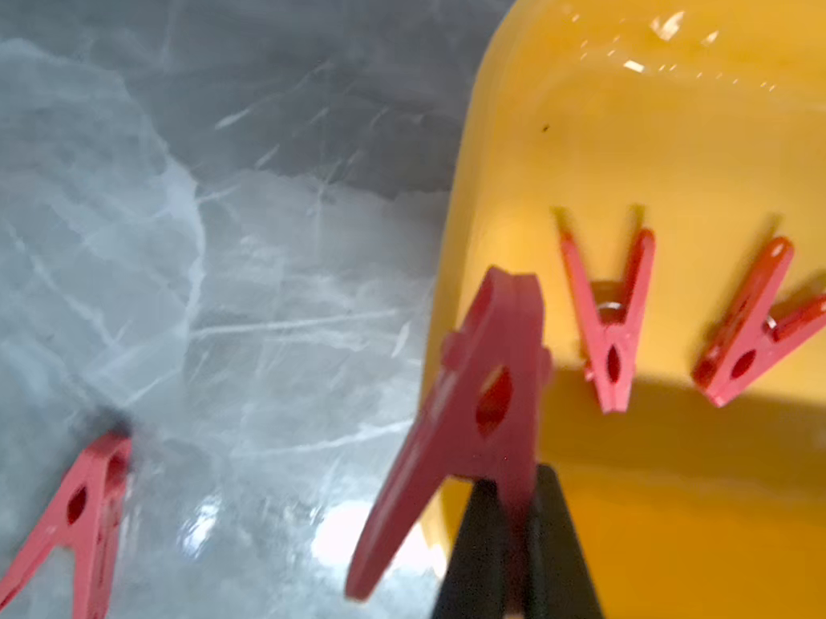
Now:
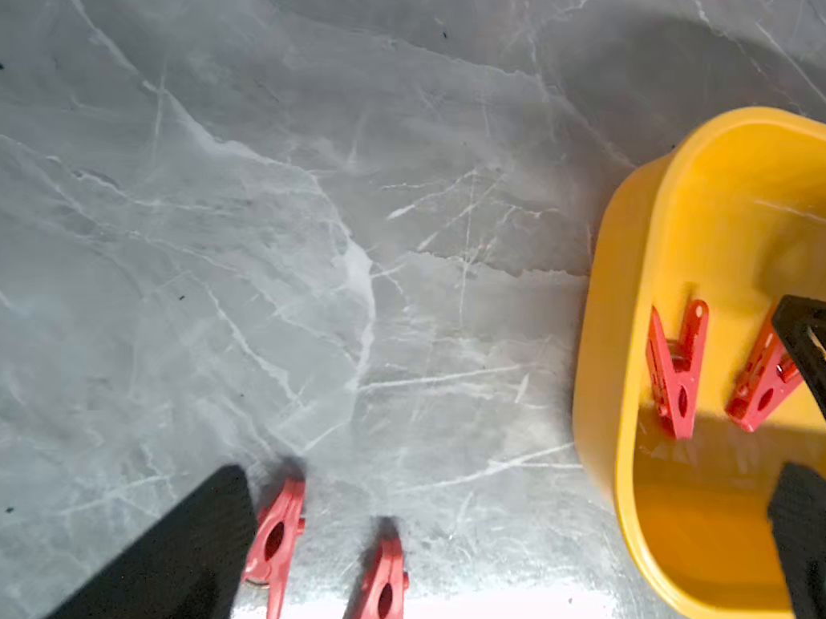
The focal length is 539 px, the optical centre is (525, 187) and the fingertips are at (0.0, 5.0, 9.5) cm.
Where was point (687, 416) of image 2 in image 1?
[620, 384]
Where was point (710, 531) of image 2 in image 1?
[659, 532]
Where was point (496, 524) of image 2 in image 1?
[369, 499]
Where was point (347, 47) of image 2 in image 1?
out of view
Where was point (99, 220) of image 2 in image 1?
out of view
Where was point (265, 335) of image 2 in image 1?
[72, 270]
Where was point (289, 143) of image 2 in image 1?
[84, 37]
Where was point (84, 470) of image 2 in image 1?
out of view
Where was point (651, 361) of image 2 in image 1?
[573, 309]
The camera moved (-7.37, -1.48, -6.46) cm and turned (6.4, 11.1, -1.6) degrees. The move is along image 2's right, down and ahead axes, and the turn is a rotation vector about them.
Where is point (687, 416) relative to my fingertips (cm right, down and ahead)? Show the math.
Same point in image 1: (620, 384)
Lens distortion: small
Without the rotation = (620, 384) rotated by (-6.4, -11.1, 1.6) degrees = (510, 453)
Shift in x = 510 − 687 = -177 px
Pixels from centre = 510 − 525 = -15 px
Depth = (focal length × move right − pixels from centre × move ahead) ÷ shift = (539 × (-7.37) − (-15) × (-6.46)) ÷ (-177) = (-3972.43 − 96.9) ÷ (-177) = -4069.33 ÷ (-177) = 23.0 cm
Right of the camera ≈ 7.0 cm
Down from the camera ≈ 9.2 cm
From the fingertips = (right, down, depth) − fingertips = (7.0, 9.2, 23.0) − (0.0, 5.0, 9.5) = (7.0, 4.2, 13.5) cm
Between the fingers? no
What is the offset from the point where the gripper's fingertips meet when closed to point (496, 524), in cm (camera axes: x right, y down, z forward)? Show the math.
Same point in image 1: (369, 499)
Lens distortion: small
Without the rotation = (369, 499) rotated by (-6.4, -11.1, 1.6) degrees = (218, 611)
Shift in x = 218 − 496 = -278 px
Pixels from centre = 218 − 525 = -307 px
Depth = (focal length × move right − pixels from centre × move ahead) ÷ shift = (539 × (-7.37) − (-307) × (-6.46)) ÷ (-278) = (-3972.43 − 1983.22) ÷ (-278) = -5955.65 ÷ (-278) = 21.4 cm
Right of the camera ≈ -1.1 cm
Down from the camera ≈ 12.6 cm
From the fingertips = (right, down, depth) − fingertips = (-1.1, 12.6, 21.4) − (0.0, 5.0, 9.5) = (-1.1, 7.6, 11.9) cm
Between the fingers? no
